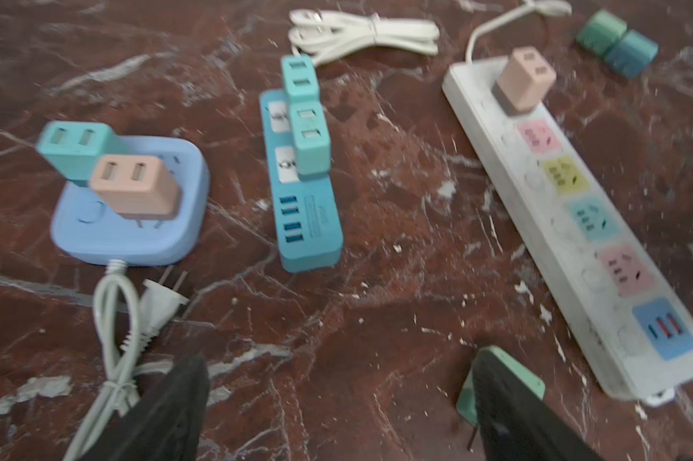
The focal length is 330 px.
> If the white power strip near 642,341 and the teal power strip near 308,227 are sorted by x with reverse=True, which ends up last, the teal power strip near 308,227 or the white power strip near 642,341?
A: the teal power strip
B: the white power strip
A: the teal power strip
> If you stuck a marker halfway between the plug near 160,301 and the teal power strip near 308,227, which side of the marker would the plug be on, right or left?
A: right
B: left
B: left
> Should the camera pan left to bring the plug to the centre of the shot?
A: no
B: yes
B: yes
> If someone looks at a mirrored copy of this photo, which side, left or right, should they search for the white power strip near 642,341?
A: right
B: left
B: left
